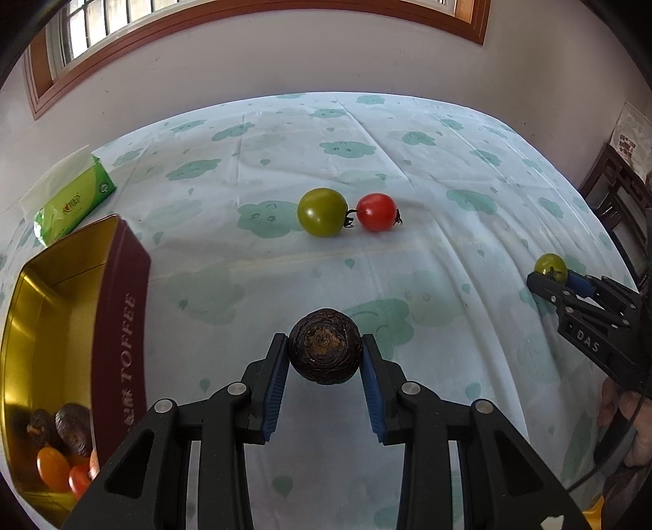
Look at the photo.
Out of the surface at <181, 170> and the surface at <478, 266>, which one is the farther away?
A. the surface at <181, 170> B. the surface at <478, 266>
A. the surface at <181, 170>
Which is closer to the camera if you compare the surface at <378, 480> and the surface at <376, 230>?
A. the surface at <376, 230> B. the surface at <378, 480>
B. the surface at <378, 480>
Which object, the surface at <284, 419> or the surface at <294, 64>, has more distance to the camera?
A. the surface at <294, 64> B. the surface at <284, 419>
A. the surface at <294, 64>
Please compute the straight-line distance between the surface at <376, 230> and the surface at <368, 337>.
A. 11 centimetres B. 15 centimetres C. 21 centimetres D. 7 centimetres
A. 11 centimetres
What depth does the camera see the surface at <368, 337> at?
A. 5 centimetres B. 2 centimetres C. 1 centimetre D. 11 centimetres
D. 11 centimetres
